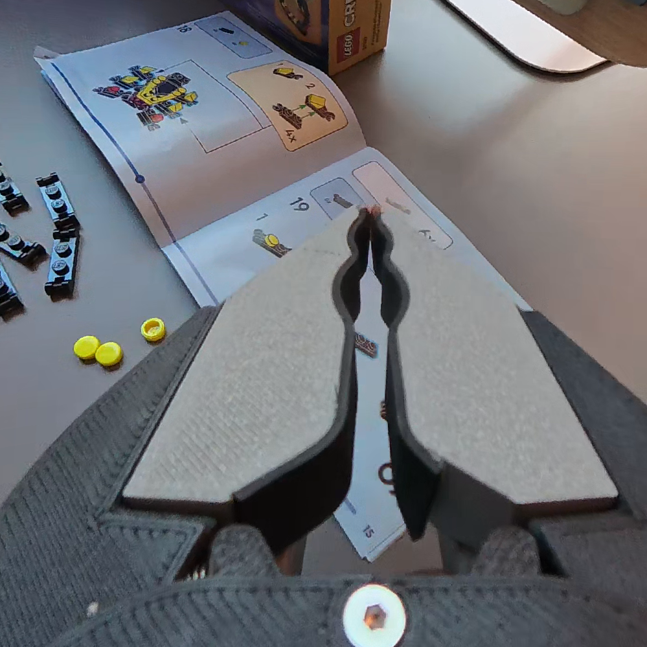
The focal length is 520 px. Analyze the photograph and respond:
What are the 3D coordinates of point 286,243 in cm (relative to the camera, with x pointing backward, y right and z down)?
(-20.5, -1.4, -3.3)

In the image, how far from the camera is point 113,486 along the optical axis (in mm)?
71

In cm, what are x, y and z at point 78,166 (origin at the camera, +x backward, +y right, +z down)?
(-22.8, -10.4, -6.9)

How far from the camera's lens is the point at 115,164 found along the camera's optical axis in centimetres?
20.3

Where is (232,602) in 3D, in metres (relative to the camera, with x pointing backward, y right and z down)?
(-0.056, -0.008, 0.027)

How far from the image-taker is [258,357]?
8.8cm

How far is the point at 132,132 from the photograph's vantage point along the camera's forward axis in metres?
0.210

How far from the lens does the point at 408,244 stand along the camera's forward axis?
0.371ft

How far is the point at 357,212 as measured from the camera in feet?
0.426

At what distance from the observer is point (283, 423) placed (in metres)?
0.077

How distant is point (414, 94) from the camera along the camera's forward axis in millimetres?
253

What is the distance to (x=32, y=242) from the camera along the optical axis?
0.207m
